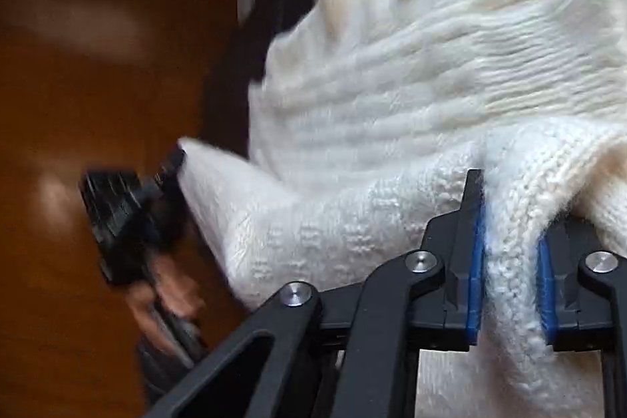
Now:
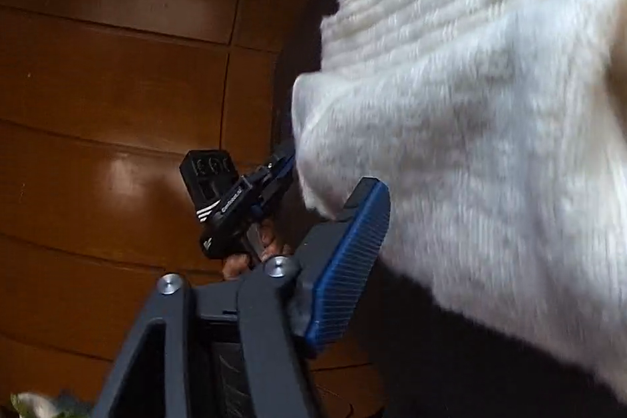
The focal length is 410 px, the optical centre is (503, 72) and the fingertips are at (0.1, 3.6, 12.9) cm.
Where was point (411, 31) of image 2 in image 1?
[348, 133]
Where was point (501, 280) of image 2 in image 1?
[464, 401]
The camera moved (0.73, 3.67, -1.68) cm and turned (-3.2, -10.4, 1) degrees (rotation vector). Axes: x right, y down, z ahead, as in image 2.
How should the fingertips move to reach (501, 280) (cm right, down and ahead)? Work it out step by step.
Same point in image 1: (464, 401)
Lens distortion: too large to triangulate
Estimated depth ≈ 15.5 cm
Right of the camera ≈ -0.1 cm
Down from the camera ≈ 8.7 cm
Offset = (right, down, depth) − fingertips = (-0.1, 8.7, 15.5) − (0.1, 3.6, 12.9) = (-0.2, 5.1, 2.6) cm
If I closed now, would that point be between the fingertips? no
